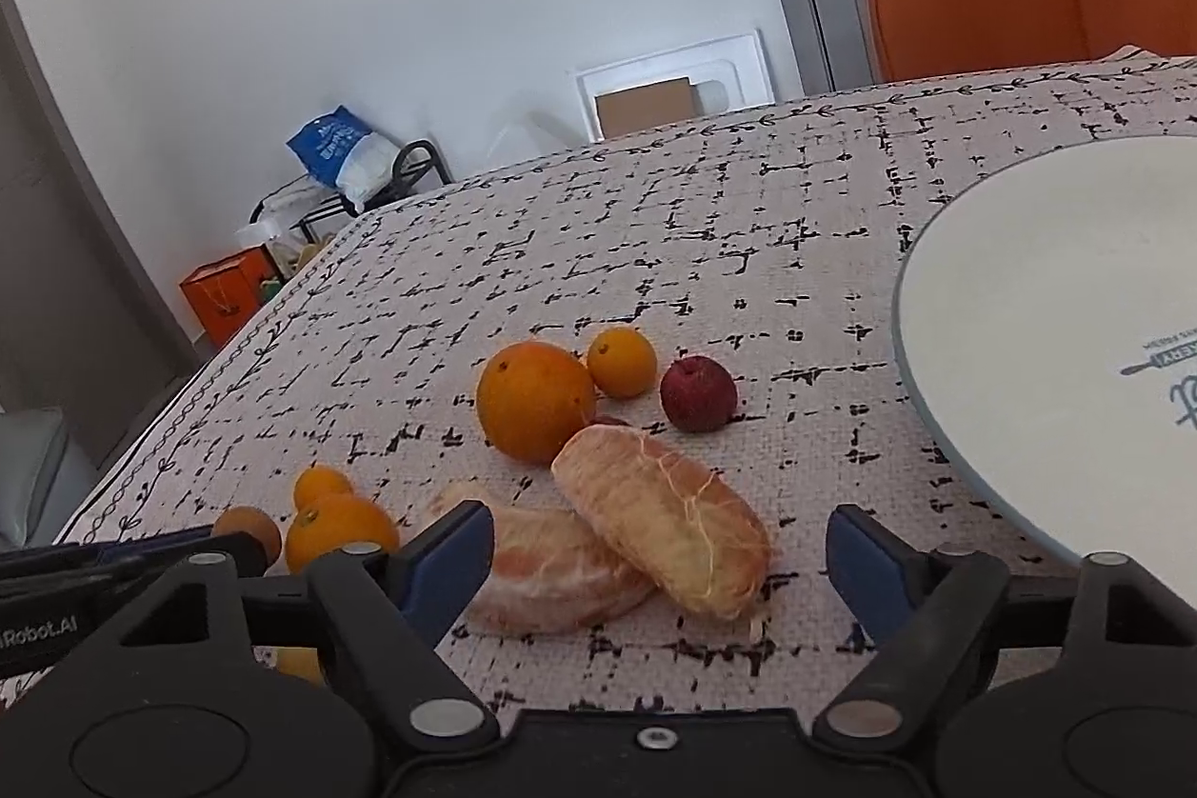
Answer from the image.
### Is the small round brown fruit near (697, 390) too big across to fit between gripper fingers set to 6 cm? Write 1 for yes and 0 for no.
0

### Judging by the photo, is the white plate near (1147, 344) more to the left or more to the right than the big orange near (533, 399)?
right

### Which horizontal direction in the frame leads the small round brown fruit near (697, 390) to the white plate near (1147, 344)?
right

